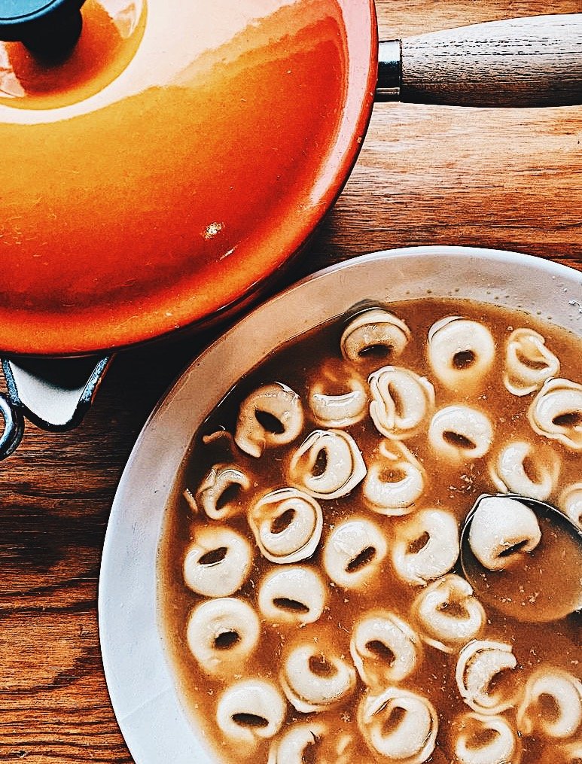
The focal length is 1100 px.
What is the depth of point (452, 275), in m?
0.393
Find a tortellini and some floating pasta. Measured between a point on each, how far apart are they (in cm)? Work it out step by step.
Tortellini: pixel (286, 525), depth: about 40.0 cm
Floating pasta: pixel (222, 634), depth: about 39.8 cm
Gap across the image: about 4.6 cm
Depth gap = 40.0 - 39.8 = 0.2 cm
Total distance = sqrt(gap across the image^2 + depth gap^2) = sqrt(4.6^2 + 0.2^2) = 4.6 cm
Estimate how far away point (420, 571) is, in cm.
39.8
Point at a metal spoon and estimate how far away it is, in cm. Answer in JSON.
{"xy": [523, 558], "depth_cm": 40.0}
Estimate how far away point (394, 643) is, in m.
0.393
